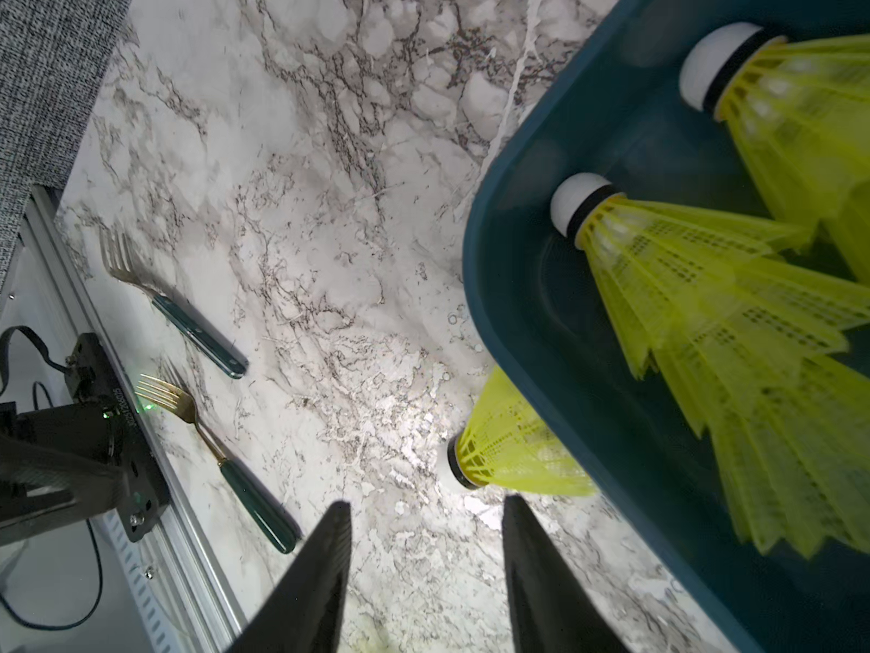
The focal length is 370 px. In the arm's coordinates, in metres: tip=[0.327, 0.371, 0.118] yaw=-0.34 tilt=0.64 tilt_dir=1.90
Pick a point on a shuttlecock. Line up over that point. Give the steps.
Shuttlecock: at (837, 112)
Spot straight below the gripper: (491, 449)
Error right in the picture ~ 0.104 m
Error up in the picture ~ 0.107 m
Picture right, in the arm's axes = (cos(yaw), sin(yaw)) = (cos(-0.34), sin(-0.34)) = (0.943, -0.333)
Picture up, in the arm's axes = (-sin(yaw), cos(yaw)) = (0.333, 0.943)
Move = error right * picture right + error up * picture up = 0.104 * (0.943, -0.333) + 0.107 * (0.333, 0.943) = (0.134, 0.066) m
New position = tip + move = (0.327, 0.371) + (0.134, 0.066) = (0.461, 0.437) m
Distance to move = sqrt(0.134**2 + 0.066**2) = 0.149 m
Already lined up (within 0.02 m)? 0.149 >= 0.02, so no
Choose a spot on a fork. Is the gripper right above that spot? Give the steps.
Fork: at (116, 252)
Spot straight below the gripper: (491, 449)
Error right in the picture ~ -0.390 m
Error up in the picture ~ 0.117 m
Picture right, in the arm's axes = (cos(yaw), sin(yaw)) = (cos(-0.34), sin(-0.34)) = (0.943, -0.333)
Picture up, in the arm's axes = (-sin(yaw), cos(yaw)) = (0.333, 0.943)
Move = error right * picture right + error up * picture up = -0.390 * (0.943, -0.333) + 0.117 * (0.333, 0.943) = (-0.329, 0.240) m
New position = tip + move = (0.327, 0.371) + (-0.329, 0.240) = (-0.002, 0.611) m
Distance to move = sqrt((-0.329)**2 + 0.240**2) = 0.407 m
Lined up (within 0.02 m)? 0.407 >= 0.02, so no
